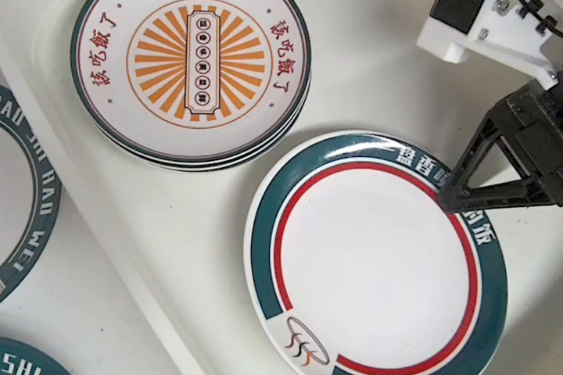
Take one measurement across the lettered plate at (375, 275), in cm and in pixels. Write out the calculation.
Real size ≈ 15.6 cm
Edges: (278, 350), (448, 214)
Apparent size = √((448 − 278)² + (350 − 214)²) = 218 px
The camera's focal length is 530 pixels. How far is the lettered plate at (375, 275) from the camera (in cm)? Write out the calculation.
Distance from the camera = focal length × real size ÷ apparent size = 530 × 15.6 ÷ 218 = 37.9 cm
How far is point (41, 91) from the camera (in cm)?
35.9
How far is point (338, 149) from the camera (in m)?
0.390
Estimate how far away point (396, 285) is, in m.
0.367
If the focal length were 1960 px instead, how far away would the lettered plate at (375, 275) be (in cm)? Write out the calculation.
Distance from the camera = focal length × real size ÷ apparent size = 1960 × 15.6 ÷ 218 = 140.3 cm
